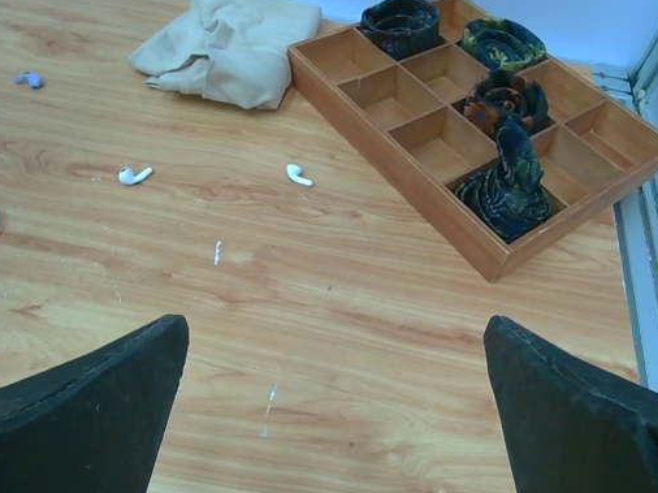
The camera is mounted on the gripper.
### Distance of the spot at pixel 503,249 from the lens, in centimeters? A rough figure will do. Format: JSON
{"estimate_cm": 42}

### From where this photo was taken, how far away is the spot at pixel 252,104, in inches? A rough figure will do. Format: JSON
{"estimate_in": 22}

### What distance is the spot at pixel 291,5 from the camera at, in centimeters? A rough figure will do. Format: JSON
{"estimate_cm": 68}

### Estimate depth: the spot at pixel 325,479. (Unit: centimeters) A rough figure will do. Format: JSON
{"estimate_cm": 35}

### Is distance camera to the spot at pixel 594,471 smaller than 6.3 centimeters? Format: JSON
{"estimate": false}

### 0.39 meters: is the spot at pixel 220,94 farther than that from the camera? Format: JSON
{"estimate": true}

